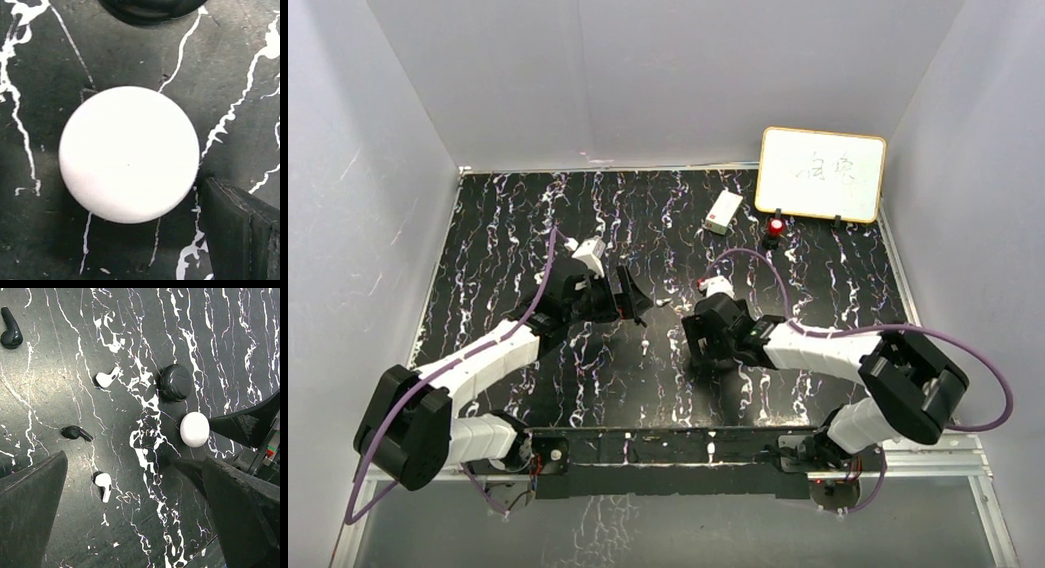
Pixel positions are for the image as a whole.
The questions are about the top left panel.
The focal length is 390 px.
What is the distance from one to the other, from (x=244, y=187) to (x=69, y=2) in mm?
97

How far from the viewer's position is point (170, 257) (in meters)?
0.163

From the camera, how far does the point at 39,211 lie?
157 millimetres

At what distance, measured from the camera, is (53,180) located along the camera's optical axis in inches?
6.05

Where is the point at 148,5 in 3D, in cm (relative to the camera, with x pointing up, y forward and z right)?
(4.2, 12.2, 0.3)

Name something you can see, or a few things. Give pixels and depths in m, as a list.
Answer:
- white case [129,153]: 0.132 m

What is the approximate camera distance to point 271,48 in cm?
14.4

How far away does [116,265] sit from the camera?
0.536 ft

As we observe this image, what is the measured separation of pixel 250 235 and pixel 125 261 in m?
0.076

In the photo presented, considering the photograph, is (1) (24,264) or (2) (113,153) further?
(1) (24,264)

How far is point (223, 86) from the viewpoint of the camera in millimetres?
147

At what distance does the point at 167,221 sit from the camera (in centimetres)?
15.9

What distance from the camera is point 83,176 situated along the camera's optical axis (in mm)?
134

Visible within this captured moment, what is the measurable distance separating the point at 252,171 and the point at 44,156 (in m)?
0.081

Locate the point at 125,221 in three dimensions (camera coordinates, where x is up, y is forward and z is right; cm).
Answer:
(-2.9, 14.0, -0.6)

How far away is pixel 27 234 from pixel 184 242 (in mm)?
65

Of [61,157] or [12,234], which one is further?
[12,234]
